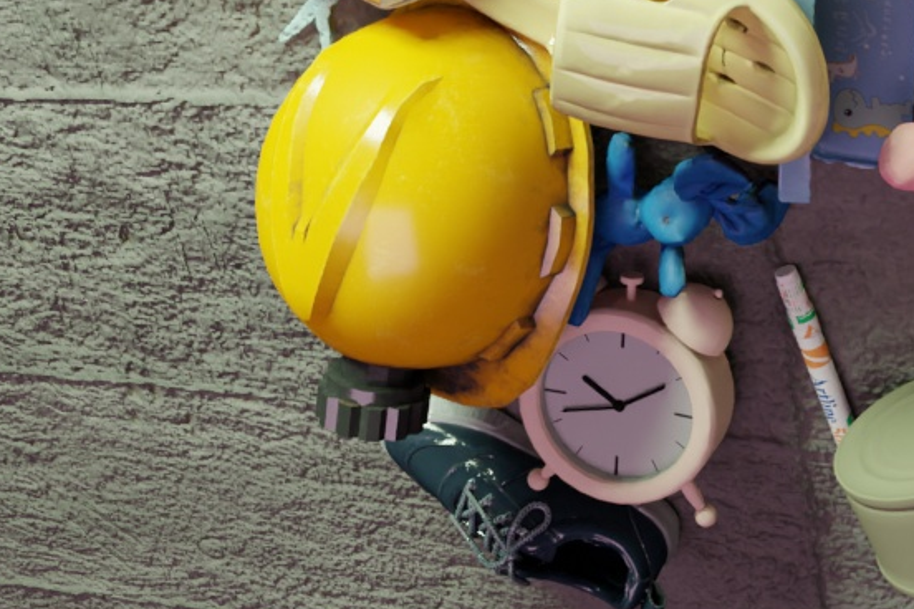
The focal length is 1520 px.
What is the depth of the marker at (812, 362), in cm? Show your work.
Edge pixels: (784, 265), (844, 434)
Actual span parallel to the image plane ≈ 11.1 cm
Apparent span = √((844 - 784)² + (434 - 265)²) = 179 px
Depth = focal length × actual span / apparent span = 1520 × 11.1 / 179 = 94.3 cm
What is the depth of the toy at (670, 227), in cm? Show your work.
Edge pixels: (618, 133), (574, 325)
Actual span parallel to the image plane ≈ 11.4 cm
Apparent span = √((618 - 574)² + (325 - 133)²) = 197 px
Depth = focal length × actual span / apparent span = 1520 × 11.4 / 197 = 88.0 cm
